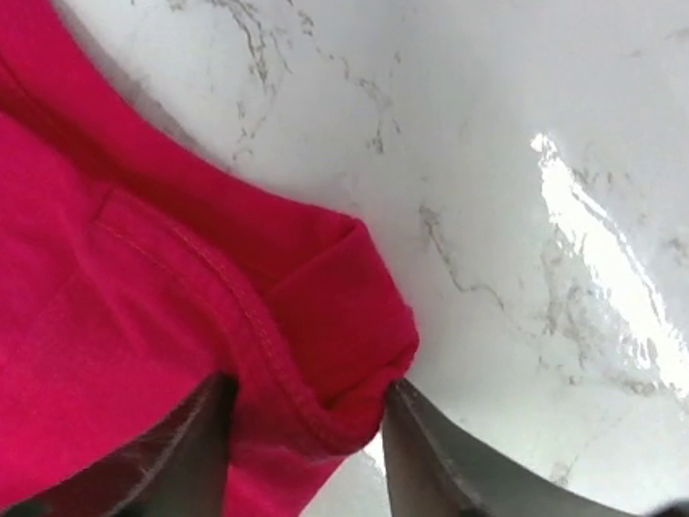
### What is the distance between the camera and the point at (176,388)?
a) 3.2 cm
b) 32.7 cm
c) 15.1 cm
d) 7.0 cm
c

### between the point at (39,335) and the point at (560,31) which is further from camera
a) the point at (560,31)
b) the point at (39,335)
b

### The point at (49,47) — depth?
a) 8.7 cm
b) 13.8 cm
b

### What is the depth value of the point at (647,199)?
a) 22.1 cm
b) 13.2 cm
b

